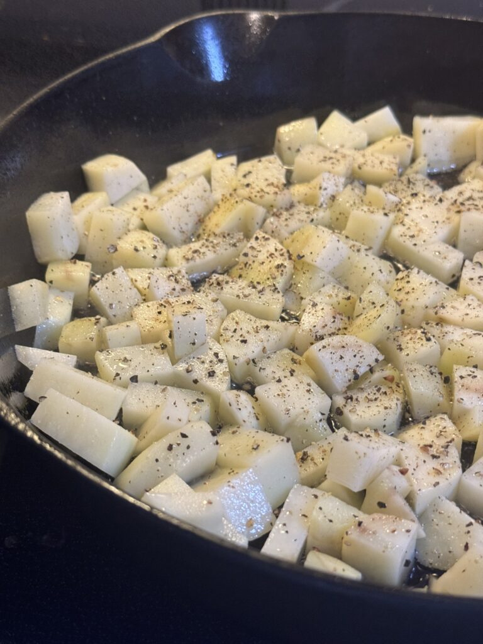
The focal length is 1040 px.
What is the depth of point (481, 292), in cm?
42.4
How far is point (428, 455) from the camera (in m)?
0.352
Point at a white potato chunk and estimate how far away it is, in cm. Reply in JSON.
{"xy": [84, 432], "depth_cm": 34.9}
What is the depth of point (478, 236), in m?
0.455
